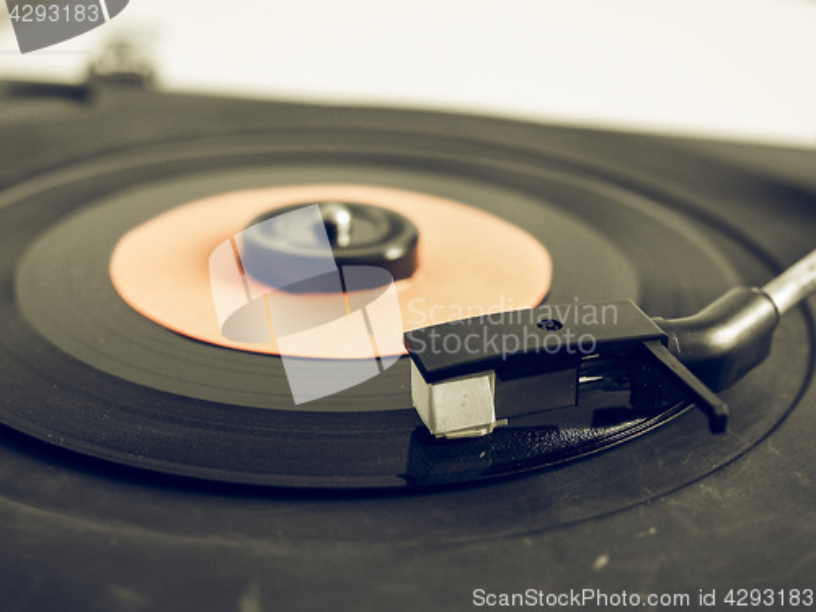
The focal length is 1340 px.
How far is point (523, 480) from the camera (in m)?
0.241
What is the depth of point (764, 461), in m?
0.250
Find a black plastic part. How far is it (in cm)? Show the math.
Pixel: (562, 354)
Opposite edges: (405, 345), (767, 338)
Apparent span = sqrt((767 - 405)^2 + (345 - 338)^2) = 362 px
Physical span: about 6.5 cm
Distance from the camera = focal length * physical span / apparent span = 1340 * 6.5 / 362 = 24.1 cm
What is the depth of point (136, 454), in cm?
24.3
